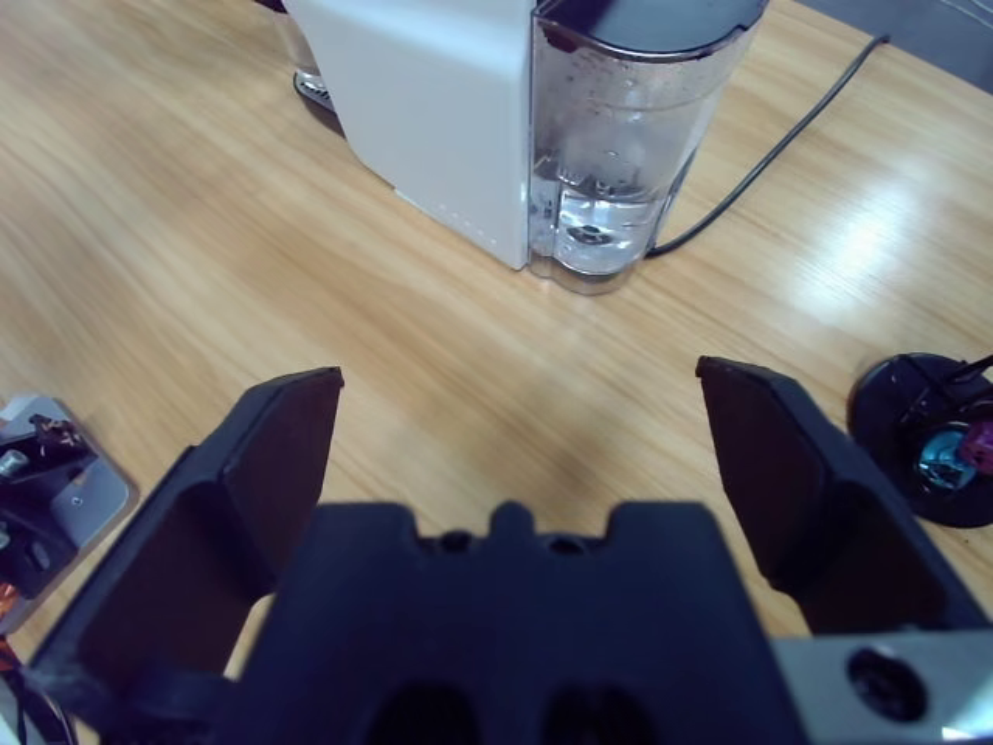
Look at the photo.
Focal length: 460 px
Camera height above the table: 280mm
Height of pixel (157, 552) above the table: 213mm
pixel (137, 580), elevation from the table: 215mm
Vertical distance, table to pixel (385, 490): 0mm
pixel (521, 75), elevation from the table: 142mm
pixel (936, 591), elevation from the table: 216mm
